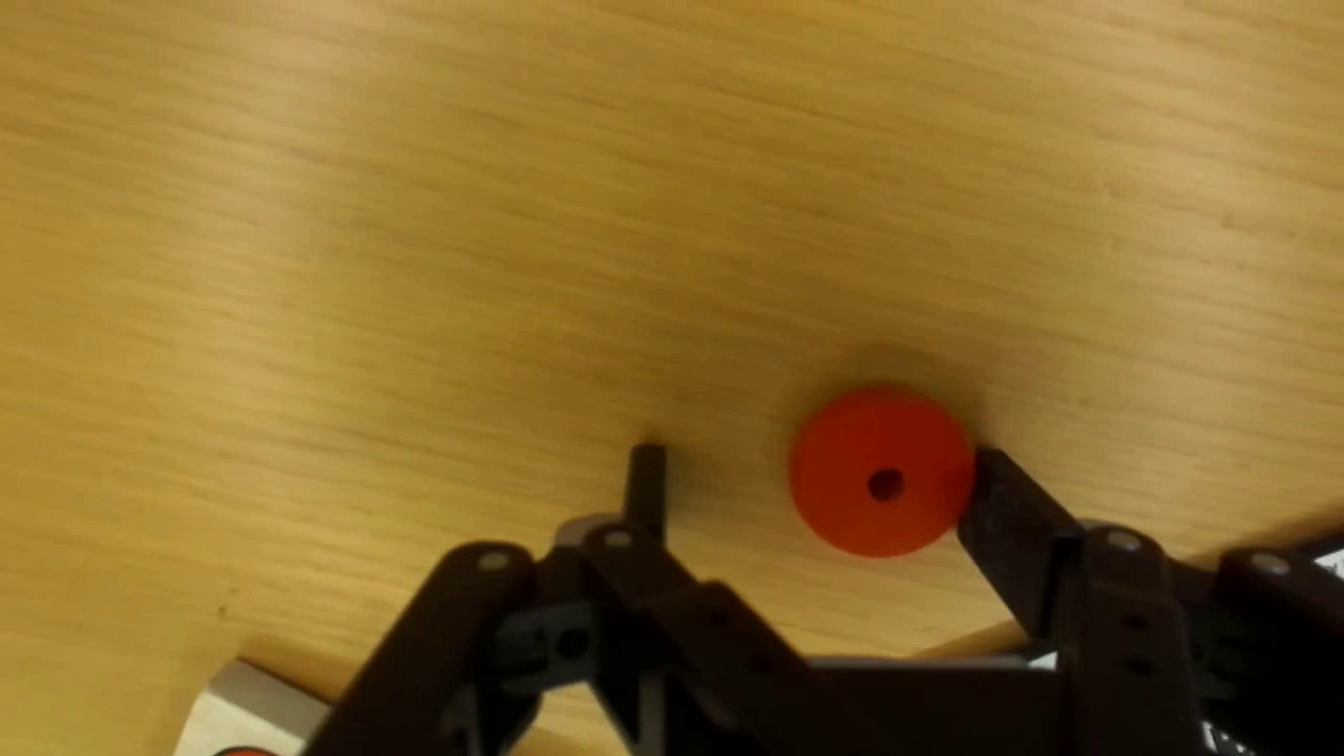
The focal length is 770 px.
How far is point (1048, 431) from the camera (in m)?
0.16
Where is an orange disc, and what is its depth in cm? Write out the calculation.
Location: (884, 449)
Edge pixels: (790, 472), (973, 472)
Apparent span = 973 − 790 = 183 px
Actual span ≈ 3.7 cm
Distance = focal length × actual span / apparent span = 770 × 3.7 / 183 = 15.6 cm
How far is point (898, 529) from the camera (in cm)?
15.8
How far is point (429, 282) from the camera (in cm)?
15.4
